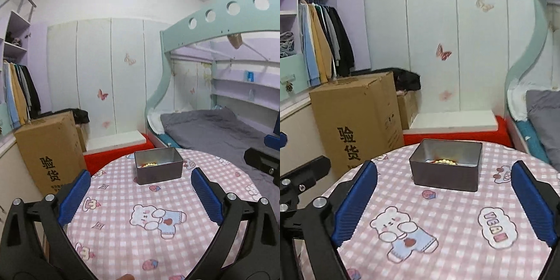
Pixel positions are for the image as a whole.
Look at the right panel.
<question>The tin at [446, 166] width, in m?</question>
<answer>About 0.141 m, judging by the image.</answer>
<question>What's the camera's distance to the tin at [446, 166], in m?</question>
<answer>0.371 m, roughly.</answer>
